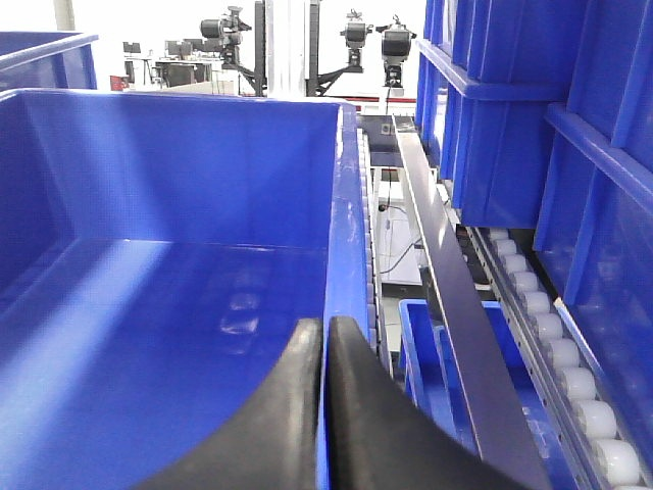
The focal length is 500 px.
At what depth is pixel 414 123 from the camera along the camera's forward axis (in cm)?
100.2

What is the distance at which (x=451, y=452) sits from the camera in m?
0.066

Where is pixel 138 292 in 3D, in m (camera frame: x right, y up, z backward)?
(-0.184, -0.063, -0.499)

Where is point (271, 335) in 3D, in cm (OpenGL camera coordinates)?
(-4.7, -9.4, -44.6)

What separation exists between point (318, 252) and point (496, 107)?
25.3 centimetres

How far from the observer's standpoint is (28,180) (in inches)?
20.59

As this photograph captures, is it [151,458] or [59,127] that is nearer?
[151,458]

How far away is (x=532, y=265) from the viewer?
0.603 metres

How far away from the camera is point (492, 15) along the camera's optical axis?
532 mm

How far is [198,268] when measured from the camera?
1.773 ft

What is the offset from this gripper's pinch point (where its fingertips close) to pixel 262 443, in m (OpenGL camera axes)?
(-0.009, 0.001, 0.052)

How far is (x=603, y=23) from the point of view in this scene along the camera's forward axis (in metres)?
0.454

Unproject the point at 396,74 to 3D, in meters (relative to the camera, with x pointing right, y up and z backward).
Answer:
(0.258, 0.566, -1.856)

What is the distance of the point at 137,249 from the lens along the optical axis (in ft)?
1.872

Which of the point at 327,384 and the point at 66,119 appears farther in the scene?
the point at 66,119

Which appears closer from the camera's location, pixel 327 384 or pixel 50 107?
pixel 327 384

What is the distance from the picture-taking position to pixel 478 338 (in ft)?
1.328

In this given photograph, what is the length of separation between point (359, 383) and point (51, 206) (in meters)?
0.565

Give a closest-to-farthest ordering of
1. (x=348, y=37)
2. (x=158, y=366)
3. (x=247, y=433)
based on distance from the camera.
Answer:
(x=247, y=433) → (x=158, y=366) → (x=348, y=37)

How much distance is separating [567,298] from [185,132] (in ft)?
1.359

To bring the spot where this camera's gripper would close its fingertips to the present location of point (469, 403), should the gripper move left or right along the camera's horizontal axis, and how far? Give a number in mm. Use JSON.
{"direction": "right", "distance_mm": 96}

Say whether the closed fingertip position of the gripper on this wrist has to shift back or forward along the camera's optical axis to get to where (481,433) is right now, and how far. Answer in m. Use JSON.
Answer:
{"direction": "forward", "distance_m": 0.198}

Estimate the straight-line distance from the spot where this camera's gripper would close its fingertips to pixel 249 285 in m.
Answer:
0.402

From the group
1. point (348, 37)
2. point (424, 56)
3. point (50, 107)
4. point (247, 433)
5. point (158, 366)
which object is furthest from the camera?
point (348, 37)

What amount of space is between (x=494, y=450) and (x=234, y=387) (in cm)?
19.2

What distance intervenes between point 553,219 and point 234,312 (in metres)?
0.349

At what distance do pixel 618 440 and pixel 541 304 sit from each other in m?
0.161
